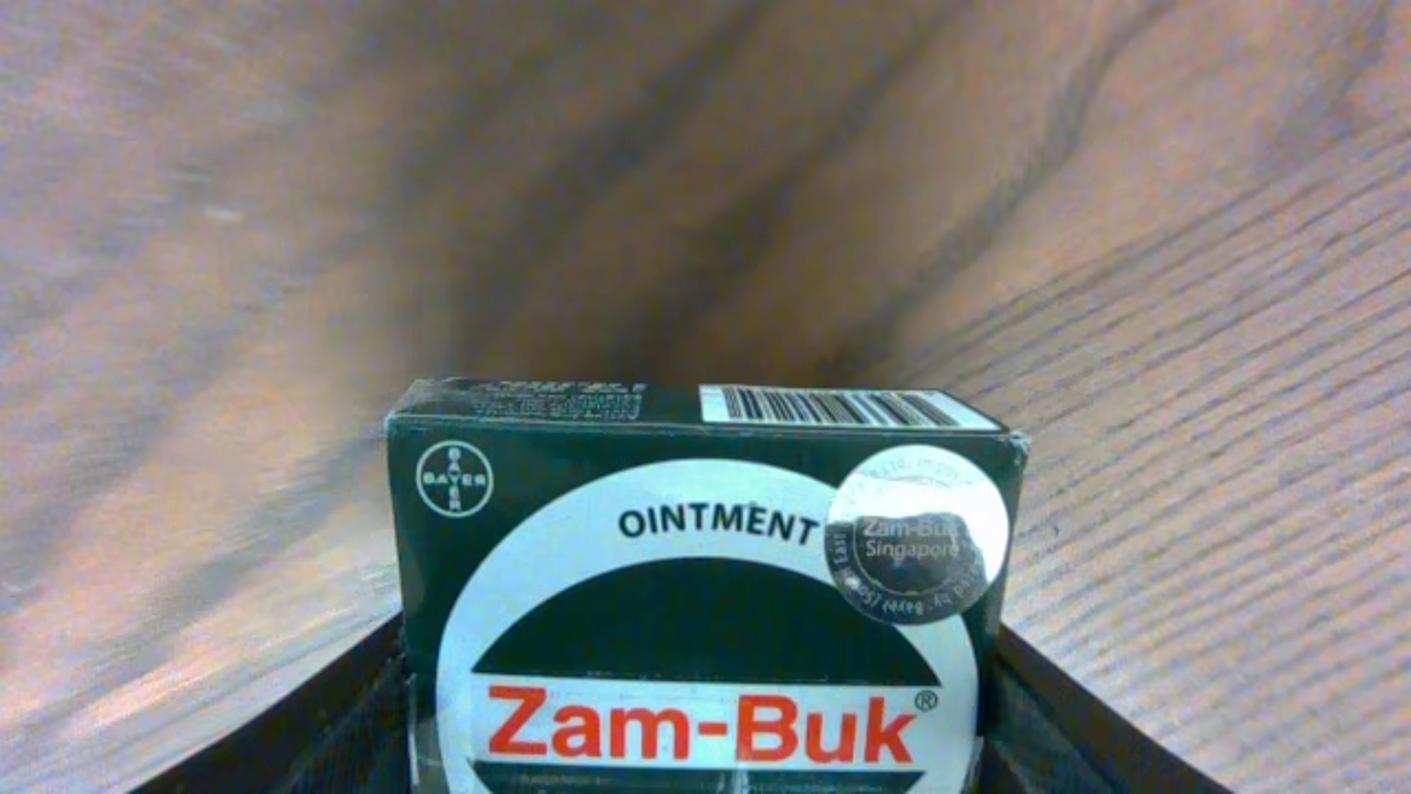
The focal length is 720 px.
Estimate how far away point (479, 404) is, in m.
0.074
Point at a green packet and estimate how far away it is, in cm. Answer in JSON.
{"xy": [702, 559], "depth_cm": 7.2}
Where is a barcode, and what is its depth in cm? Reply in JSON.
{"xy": [733, 404], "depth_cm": 7.8}
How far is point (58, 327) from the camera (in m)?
0.105
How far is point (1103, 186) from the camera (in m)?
0.101
